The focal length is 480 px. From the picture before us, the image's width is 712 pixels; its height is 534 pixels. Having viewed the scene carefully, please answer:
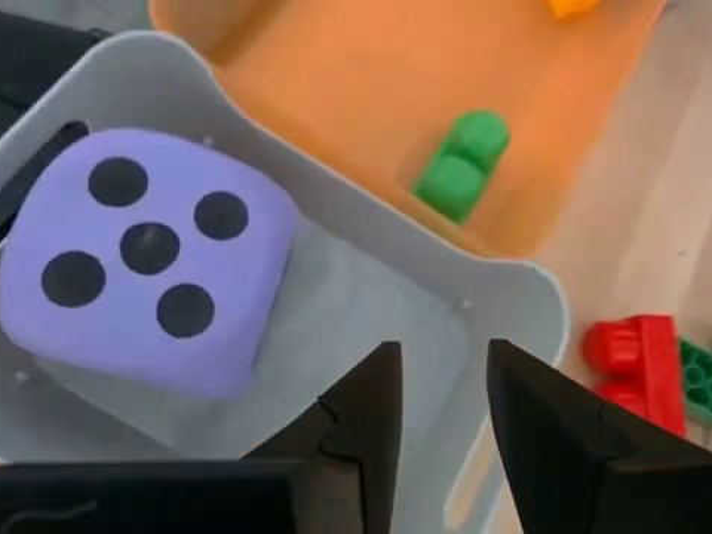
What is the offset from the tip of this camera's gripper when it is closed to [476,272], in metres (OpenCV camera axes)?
(0.033, -0.018, 0.095)

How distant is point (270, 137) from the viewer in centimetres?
19.8

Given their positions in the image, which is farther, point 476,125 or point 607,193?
point 607,193

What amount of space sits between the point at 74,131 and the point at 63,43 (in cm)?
56.7

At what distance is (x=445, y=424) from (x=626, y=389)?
95 millimetres

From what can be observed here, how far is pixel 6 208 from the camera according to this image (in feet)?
0.550

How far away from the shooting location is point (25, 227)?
151 mm

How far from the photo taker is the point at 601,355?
23.8 cm

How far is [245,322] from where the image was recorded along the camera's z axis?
0.159 m

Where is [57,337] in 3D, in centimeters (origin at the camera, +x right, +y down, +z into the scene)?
(-8.5, 2.0, 14.4)

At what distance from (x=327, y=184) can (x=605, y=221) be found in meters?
0.176

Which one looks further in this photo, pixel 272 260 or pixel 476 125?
pixel 476 125

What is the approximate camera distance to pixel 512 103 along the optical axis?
0.934ft

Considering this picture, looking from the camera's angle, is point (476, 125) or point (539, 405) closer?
point (539, 405)

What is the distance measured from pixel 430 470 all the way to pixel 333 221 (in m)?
0.123

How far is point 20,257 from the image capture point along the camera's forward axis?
14.8cm

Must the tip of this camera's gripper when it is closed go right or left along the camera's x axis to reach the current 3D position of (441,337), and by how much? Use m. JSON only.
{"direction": "right", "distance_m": 0.024}

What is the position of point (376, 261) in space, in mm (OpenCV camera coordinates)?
(11, -3, 246)

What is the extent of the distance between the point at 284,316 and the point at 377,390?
6.32 inches

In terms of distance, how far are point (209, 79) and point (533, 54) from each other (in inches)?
8.26

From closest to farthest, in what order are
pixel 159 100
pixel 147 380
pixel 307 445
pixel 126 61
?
pixel 307 445, pixel 147 380, pixel 126 61, pixel 159 100

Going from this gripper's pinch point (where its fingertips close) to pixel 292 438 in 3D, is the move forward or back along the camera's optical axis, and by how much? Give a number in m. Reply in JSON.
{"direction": "back", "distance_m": 0.044}

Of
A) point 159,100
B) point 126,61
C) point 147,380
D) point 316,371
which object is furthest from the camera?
point 316,371

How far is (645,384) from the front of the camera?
22.4cm

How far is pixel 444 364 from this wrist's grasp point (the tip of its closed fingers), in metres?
0.137

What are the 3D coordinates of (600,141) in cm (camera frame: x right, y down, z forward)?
(15.3, -7.9, 29.0)

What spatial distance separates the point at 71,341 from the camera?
0.474 ft
